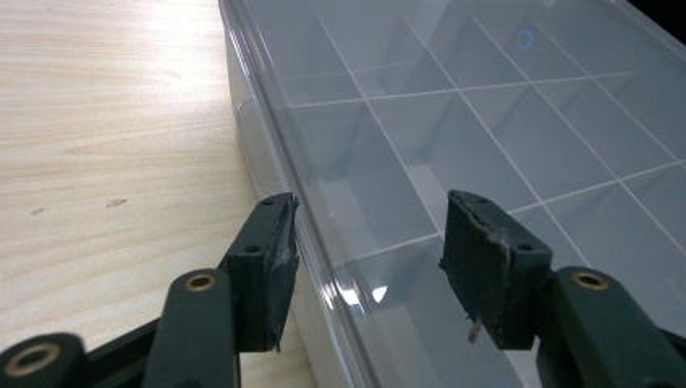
Which is farther out, pixel <292, 348> or pixel <647, 75>?
A: pixel <292, 348>
B: pixel <647, 75>
-> B
Which is farther out, pixel <194, 243> or pixel <107, 55>?
A: pixel <194, 243>
B: pixel <107, 55>
-> B
Which is farther out, pixel <324, 115> or pixel <463, 31>?
A: pixel <324, 115>
B: pixel <463, 31>
-> B
What's the camera's distance to pixel <215, 177>?
A: 20.0 cm
B: 9.2 cm
-> A
